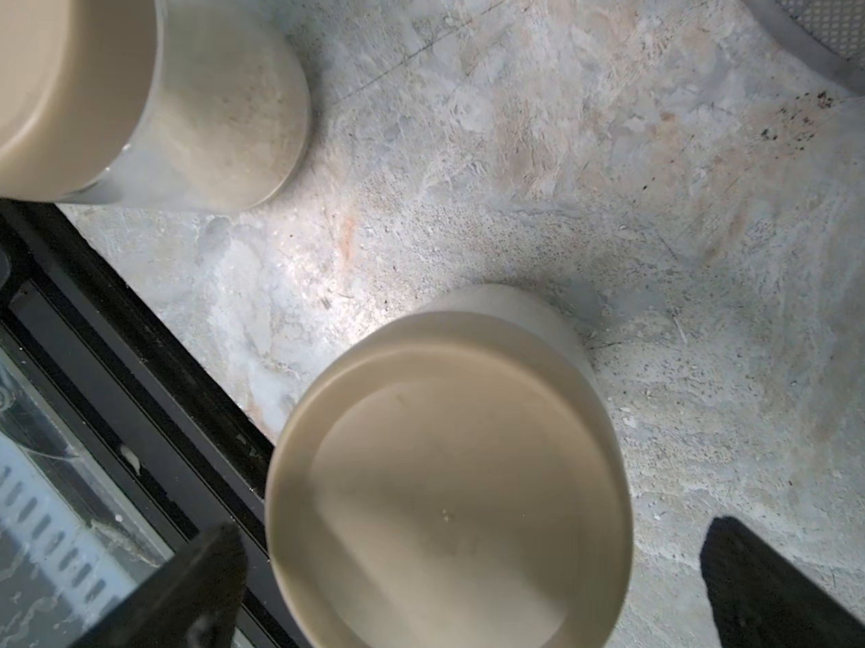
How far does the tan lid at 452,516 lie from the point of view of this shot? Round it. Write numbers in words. ten centimetres
